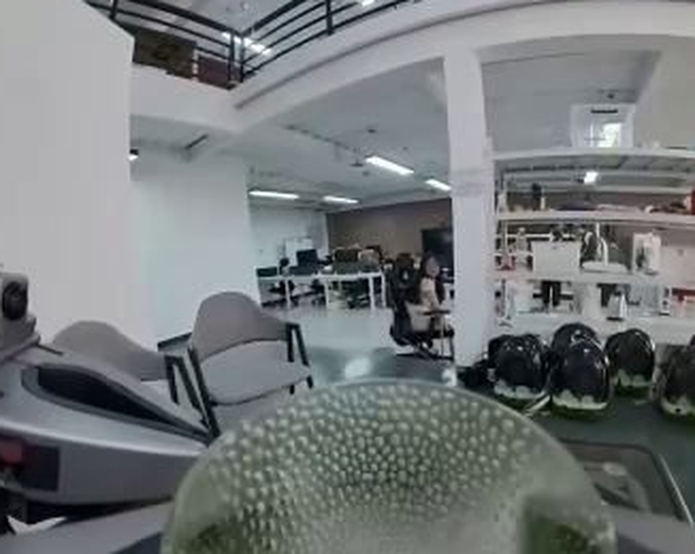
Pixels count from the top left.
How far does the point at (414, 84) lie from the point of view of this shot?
Approximately 307.7 cm
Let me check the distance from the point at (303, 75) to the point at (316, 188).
Approximately 331.3 cm
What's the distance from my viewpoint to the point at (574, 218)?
Approximately 179.1 cm
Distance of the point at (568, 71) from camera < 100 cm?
No
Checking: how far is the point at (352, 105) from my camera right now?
Approximately 360.4 cm
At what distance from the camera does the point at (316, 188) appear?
Approximately 621.1 cm
